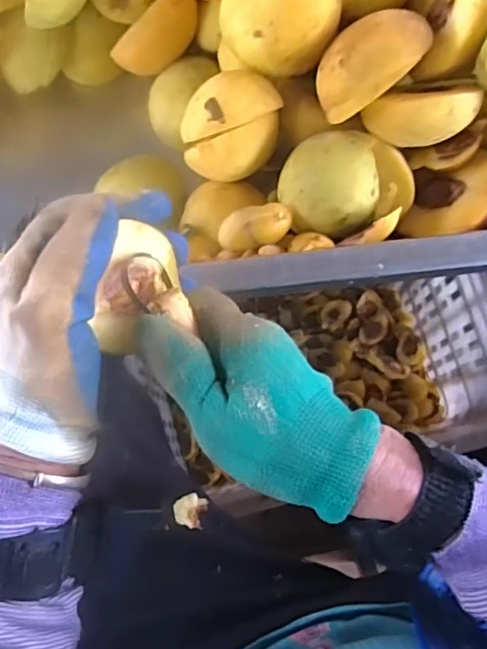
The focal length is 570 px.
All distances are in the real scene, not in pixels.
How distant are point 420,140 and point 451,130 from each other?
16 mm

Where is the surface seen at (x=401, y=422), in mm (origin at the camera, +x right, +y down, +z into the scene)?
(185, 119, 694)

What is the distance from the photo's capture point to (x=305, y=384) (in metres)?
0.255

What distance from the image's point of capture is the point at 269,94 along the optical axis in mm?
350

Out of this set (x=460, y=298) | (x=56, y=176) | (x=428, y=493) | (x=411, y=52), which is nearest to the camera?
(x=428, y=493)

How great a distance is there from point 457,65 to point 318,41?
7.6cm

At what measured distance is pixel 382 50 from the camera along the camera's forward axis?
0.328 meters

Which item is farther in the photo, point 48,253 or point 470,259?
point 470,259

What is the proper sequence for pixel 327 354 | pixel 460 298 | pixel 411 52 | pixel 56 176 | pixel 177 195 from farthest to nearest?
pixel 327 354
pixel 460 298
pixel 56 176
pixel 177 195
pixel 411 52

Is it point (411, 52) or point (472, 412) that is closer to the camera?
point (411, 52)

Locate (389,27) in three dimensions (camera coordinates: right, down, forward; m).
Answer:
(0.074, -0.153, 0.328)

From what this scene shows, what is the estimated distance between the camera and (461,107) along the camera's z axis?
0.338 m

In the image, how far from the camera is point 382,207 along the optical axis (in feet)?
1.224

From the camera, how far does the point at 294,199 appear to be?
1.213 feet

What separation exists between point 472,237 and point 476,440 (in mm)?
221

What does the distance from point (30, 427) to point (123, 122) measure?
0.341m

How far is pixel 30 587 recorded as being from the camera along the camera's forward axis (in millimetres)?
249

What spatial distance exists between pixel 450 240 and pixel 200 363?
180 millimetres

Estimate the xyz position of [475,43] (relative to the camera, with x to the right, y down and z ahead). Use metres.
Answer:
(0.119, -0.144, 0.332)

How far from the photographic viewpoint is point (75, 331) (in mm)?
237

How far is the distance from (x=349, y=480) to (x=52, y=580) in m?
0.149

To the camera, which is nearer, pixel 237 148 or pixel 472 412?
pixel 237 148

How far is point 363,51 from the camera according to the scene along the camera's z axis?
0.331 meters
